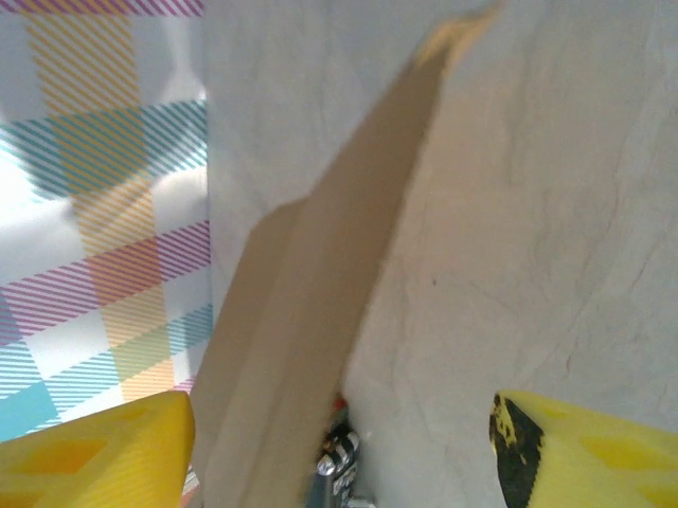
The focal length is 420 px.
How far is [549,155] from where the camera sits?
0.25 m

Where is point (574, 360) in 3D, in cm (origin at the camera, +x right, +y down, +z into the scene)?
(16.5, 7.2, 28.3)

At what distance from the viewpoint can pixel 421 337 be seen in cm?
37.9

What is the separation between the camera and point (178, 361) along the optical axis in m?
0.73

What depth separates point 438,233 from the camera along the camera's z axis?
12.85 inches

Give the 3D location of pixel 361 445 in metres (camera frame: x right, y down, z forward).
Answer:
(0.035, 0.238, 0.521)

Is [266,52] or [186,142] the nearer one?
[266,52]

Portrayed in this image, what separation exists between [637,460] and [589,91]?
216 millimetres

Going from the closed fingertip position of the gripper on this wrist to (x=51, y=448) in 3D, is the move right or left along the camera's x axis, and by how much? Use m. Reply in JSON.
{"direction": "left", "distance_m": 0.050}

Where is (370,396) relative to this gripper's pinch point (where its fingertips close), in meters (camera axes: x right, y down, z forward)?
(0.039, 0.124, 0.377)

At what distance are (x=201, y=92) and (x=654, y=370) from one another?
1.627 feet

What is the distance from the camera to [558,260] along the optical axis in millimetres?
267

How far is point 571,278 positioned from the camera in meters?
0.27

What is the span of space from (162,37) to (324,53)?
0.644 feet

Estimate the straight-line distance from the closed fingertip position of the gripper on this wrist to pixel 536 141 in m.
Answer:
0.23

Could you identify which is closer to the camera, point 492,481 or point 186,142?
point 492,481

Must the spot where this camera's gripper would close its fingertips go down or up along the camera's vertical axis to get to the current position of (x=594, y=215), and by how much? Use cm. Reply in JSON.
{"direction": "up", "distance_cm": 5.9}

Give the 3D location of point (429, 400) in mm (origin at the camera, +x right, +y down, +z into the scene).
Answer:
(92, 141, 402)

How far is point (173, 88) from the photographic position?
0.46 m

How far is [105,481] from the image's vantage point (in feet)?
0.20

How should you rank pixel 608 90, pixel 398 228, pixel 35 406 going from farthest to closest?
1. pixel 35 406
2. pixel 398 228
3. pixel 608 90

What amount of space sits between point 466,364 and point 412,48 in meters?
0.25

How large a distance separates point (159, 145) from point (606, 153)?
446 mm

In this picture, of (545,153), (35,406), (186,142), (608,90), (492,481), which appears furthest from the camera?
(35,406)

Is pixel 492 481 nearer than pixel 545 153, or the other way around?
pixel 545 153

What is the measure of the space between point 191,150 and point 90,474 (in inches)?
20.00

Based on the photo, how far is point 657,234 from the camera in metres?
0.22
